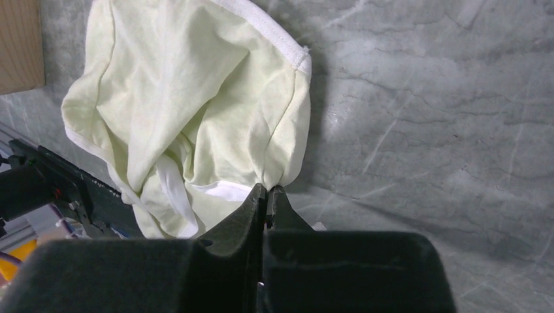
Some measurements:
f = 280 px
Depth of point column 338, row 145 from the viewer? Use meters.
0.140 metres

When you look at this photo, can you tell me which of the two, point column 151, row 140 or point column 189, row 232, is positioned farther away from the camera that took it?
point column 189, row 232

Point column 423, row 45 — depth? Use meters.
0.105 metres

Compare point column 521, row 49 with point column 487, row 248: which one is closer to the camera?
point column 521, row 49

How far is point column 174, row 23 from me, looking through this camera? Use meters.
0.143 metres

Determine the distance from point column 423, row 45 to point column 189, row 232. Use meters.
0.210 metres

